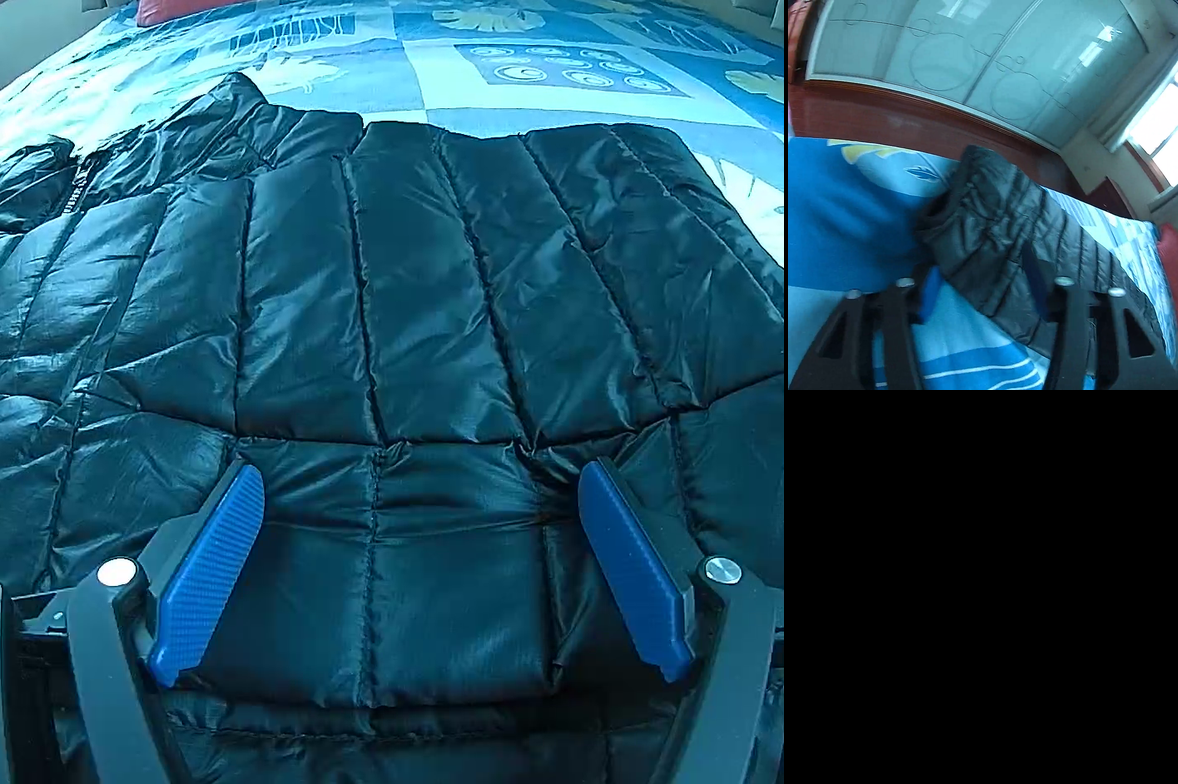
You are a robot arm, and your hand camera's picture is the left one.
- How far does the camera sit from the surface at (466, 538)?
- about 107 millimetres
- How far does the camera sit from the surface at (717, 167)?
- about 207 millimetres
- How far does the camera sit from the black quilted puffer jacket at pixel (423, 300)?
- about 142 millimetres
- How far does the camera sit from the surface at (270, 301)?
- about 150 millimetres
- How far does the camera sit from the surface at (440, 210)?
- about 165 millimetres
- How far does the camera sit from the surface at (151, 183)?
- about 212 millimetres
